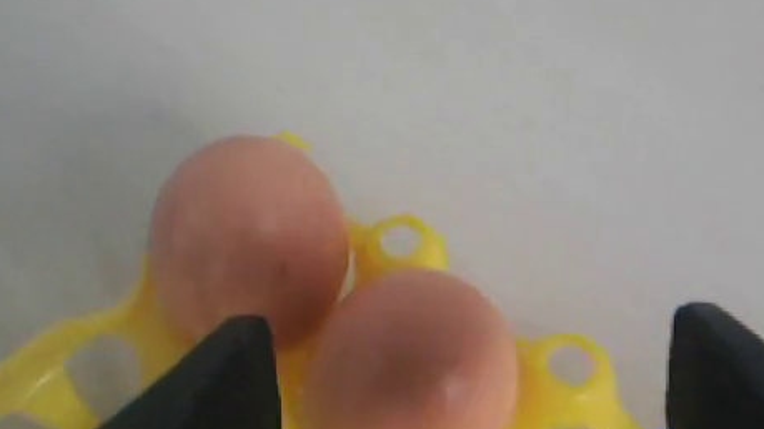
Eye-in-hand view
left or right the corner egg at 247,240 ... left
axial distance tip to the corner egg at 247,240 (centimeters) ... 4.9
